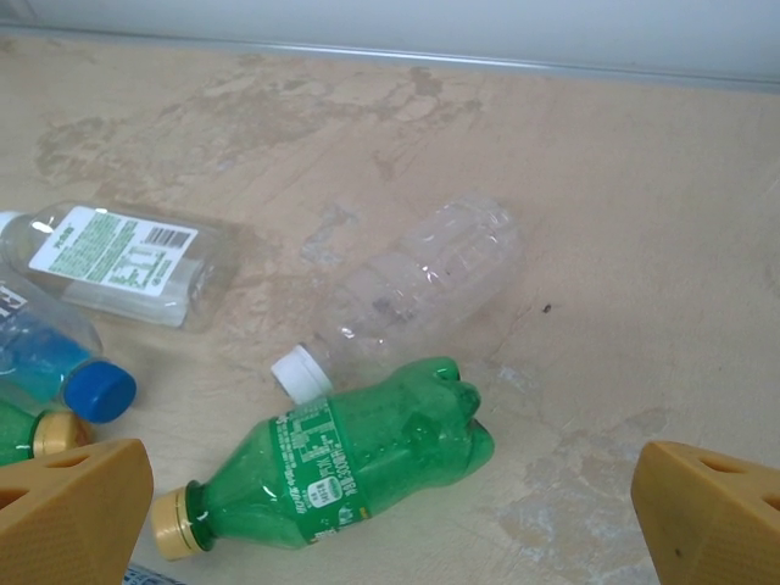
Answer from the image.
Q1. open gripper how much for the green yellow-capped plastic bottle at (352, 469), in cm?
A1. 5.7cm

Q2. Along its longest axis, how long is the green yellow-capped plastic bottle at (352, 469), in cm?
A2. 14.0cm

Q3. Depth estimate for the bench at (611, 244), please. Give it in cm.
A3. 33.9cm

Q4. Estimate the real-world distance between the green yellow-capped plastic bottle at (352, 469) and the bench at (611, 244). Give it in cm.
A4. 24.4cm

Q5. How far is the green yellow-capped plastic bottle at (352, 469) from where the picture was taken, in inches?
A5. 8.2in

